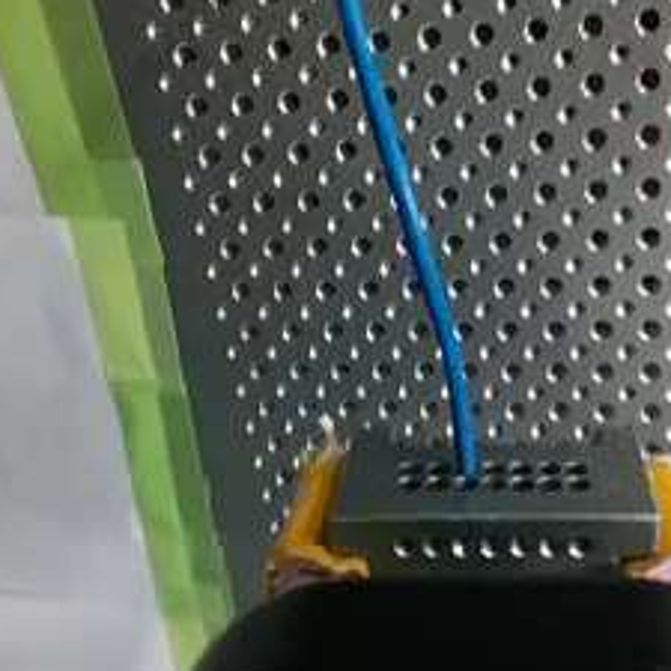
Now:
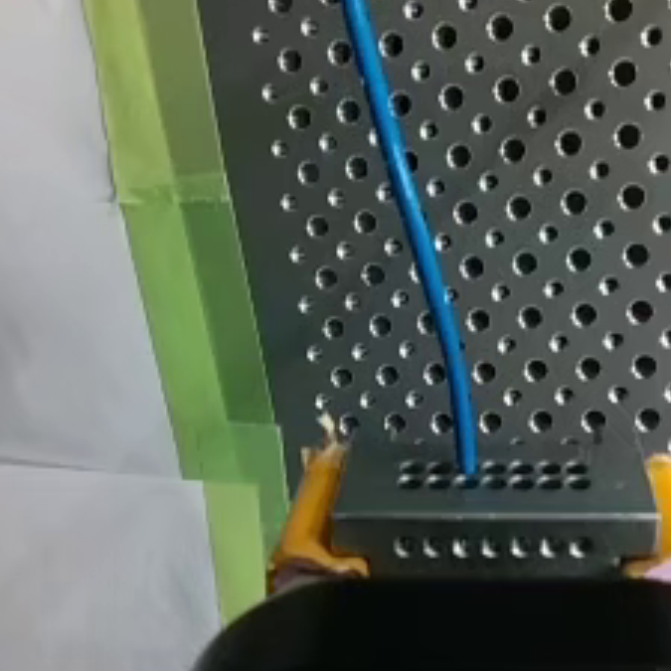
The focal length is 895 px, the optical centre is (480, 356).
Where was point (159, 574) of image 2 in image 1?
[35, 315]
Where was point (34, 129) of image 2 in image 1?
out of view
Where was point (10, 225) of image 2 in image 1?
out of view
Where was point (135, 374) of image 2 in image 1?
out of view
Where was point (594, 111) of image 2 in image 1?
out of view
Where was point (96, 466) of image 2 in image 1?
out of view
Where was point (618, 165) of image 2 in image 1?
out of view
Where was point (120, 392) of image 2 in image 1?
out of view
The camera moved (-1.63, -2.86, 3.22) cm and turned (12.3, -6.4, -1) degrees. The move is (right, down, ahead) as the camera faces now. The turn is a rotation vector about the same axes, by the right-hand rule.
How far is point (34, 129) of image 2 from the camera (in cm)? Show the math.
Match in image 1: out of view, so can't triangulate
Depth by eye ≈ 36.9 cm
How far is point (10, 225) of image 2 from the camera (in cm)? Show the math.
Match in image 1: out of view, so can't triangulate
Depth by eye ≈ 38.5 cm
